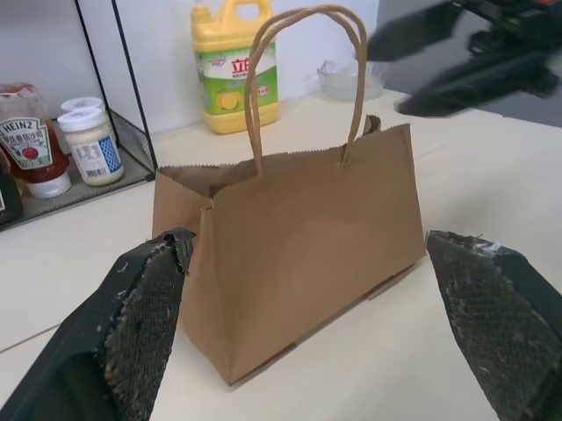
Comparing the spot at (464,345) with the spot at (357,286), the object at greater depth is the spot at (357,286).
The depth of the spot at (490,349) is 0.07 metres.
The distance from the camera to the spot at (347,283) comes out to 0.28 metres.
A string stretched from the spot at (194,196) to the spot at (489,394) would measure 0.16 metres.
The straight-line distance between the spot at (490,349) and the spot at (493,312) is 0.01 metres.
